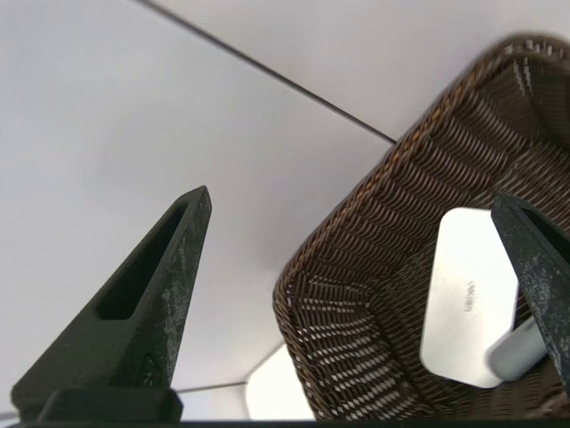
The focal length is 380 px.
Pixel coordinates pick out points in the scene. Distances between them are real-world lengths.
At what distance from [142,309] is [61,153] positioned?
0.18 meters

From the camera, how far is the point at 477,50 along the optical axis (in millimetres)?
256

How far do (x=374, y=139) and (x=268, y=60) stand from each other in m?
0.11

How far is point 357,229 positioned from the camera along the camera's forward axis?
1.056 feet

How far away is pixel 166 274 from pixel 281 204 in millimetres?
227

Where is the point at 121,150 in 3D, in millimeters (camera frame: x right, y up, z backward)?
(-94, 37, -231)

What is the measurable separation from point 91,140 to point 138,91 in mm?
40

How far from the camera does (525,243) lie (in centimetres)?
9.8

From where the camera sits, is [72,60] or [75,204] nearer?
[72,60]

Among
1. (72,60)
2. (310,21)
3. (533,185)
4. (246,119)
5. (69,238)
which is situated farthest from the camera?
(533,185)

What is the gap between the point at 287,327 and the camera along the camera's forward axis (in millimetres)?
334

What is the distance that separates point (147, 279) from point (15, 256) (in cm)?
22.1

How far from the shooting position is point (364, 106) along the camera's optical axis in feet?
0.86

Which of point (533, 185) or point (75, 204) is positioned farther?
point (533, 185)

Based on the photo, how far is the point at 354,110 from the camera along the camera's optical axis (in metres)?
0.26

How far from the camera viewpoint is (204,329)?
409 millimetres

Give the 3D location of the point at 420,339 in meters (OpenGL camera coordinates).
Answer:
(0.124, -0.115, -0.339)

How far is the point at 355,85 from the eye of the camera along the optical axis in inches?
9.80

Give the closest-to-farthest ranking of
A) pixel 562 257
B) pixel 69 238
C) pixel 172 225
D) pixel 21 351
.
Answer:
1. pixel 562 257
2. pixel 172 225
3. pixel 69 238
4. pixel 21 351

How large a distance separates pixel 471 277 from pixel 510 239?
185 millimetres

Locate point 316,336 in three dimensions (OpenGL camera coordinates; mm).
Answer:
(29, -110, -340)

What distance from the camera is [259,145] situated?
0.862ft

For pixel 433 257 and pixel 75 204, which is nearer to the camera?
pixel 75 204
